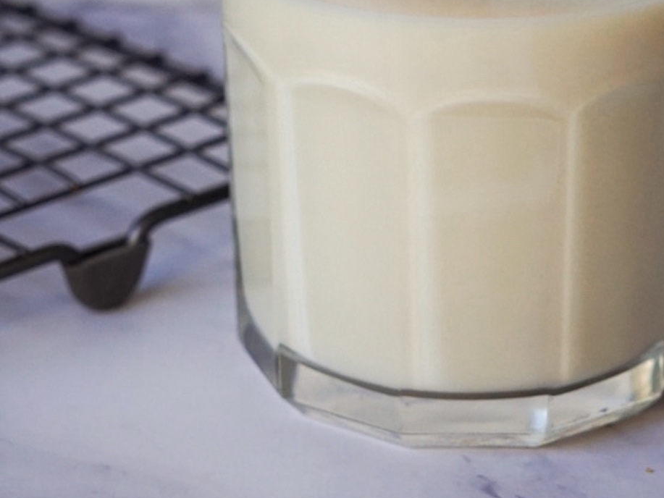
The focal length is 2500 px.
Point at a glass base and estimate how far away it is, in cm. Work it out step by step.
Pixel: (465, 409)
Endpoints: (274, 386), (653, 401)
Size in the image = √((653 - 274)² + (401 - 386)²) = 379 px
True size ≈ 6.2 cm
Depth = focal length × true size / size in the image = 2500 × 6.2 / 379 = 40.9 cm
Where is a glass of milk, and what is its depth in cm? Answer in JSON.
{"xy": [471, 125], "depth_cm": 38.8}
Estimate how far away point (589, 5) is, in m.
0.385
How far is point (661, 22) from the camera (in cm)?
39.4
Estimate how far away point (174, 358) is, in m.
0.434
